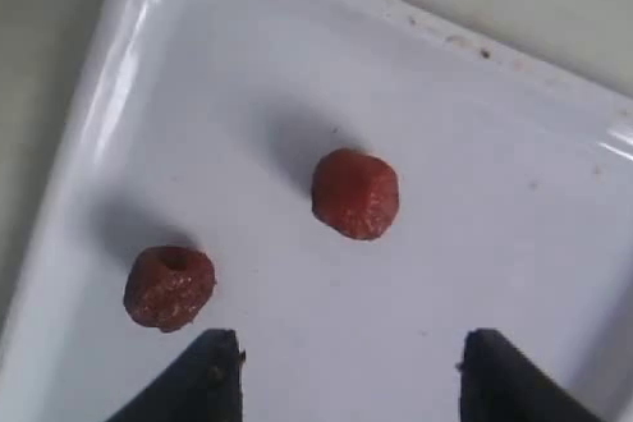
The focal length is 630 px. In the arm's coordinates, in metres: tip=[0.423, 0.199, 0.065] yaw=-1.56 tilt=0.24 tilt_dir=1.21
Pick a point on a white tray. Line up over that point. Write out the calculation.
White tray: pixel (570, 221)
Going straight down, the gripper lands at: (404, 246)
Error right in the picture ~ 0.047 m
Error up in the picture ~ 0.011 m
Picture right, in the arm's axes = (cos(yaw), sin(yaw)) = (cos(-1.56), sin(-1.56)) = (0.011, -1.000)
Picture up, in the arm's axes = (-sin(yaw), cos(yaw)) = (1.000, 0.011)
Move = error right * picture right + error up * picture up = 0.047 * (0.011, -1.000) + 0.011 * (1.000, 0.011) = (0.012, -0.047) m
New position = tip + move = (0.423, 0.199) + (0.012, -0.047) = (0.435, 0.152) m
Distance to move = sqrt(0.012**2 + (-0.047)**2) = 0.049 m
Lined up already (within 0.02 m)? 0.049 >= 0.02, so no
